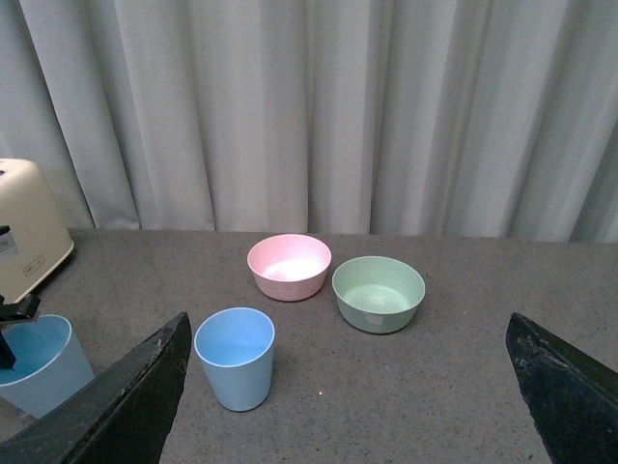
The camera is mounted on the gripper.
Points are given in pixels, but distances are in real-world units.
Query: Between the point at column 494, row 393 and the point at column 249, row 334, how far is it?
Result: Roughly 26.9 centimetres.
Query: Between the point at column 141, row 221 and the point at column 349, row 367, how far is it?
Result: Roughly 49.6 centimetres.
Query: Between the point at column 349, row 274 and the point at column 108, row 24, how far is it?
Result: Roughly 49.4 centimetres.
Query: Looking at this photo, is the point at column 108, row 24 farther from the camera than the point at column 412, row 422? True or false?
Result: True.
